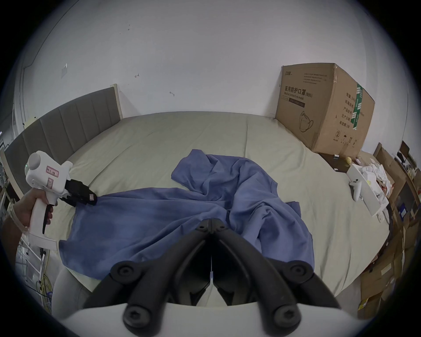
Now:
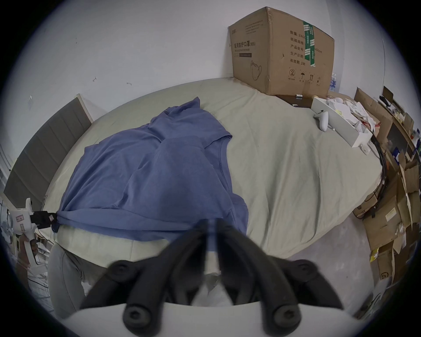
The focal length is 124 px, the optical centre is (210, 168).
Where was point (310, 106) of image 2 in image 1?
[346, 171]
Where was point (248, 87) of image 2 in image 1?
[294, 138]
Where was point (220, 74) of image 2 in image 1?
[264, 112]
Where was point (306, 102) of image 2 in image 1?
[341, 163]
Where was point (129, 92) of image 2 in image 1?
[168, 103]
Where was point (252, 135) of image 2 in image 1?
[311, 205]
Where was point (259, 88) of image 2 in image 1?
[304, 141]
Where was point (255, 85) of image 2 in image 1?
[301, 137]
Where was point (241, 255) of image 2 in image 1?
on the gripper
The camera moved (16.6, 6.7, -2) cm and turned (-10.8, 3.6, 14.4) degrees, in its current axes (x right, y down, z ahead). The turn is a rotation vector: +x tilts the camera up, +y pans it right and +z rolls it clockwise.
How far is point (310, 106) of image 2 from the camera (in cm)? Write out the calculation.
In image 1: (346, 171)
Lens distortion: too large to triangulate
Depth ≈ 41.9 cm
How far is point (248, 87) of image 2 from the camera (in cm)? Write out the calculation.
In image 1: (294, 138)
Lens distortion: too large to triangulate
Depth ≈ 61.4 cm
